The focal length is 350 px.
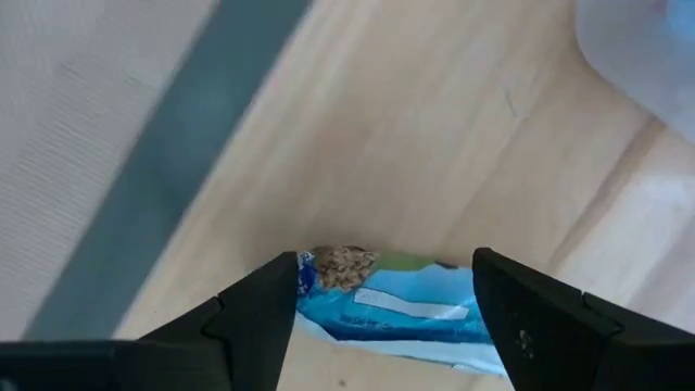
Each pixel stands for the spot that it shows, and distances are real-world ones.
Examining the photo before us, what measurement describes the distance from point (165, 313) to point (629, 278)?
202 mm

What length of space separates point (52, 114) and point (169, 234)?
54 mm

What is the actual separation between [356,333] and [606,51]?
0.149 m

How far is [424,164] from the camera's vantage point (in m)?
0.138

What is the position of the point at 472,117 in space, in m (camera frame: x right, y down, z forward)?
(0.048, -0.032, 0.138)

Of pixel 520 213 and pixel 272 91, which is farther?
pixel 520 213

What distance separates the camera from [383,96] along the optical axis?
0.432ft

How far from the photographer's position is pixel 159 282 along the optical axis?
0.131 m

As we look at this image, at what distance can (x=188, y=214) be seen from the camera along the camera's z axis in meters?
0.128

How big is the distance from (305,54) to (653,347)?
0.120 metres

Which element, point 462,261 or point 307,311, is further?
point 462,261

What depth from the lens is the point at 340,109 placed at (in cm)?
13.0

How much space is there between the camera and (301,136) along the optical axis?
5.11 inches

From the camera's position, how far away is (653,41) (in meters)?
0.143

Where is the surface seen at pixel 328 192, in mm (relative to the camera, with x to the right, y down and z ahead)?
(-8, -2, 134)

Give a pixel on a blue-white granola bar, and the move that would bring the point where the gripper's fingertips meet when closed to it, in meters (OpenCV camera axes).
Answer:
[391,310], offset (0.005, 0.021, 0.016)

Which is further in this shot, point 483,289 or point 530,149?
point 530,149

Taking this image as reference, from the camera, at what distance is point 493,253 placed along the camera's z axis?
0.102 meters
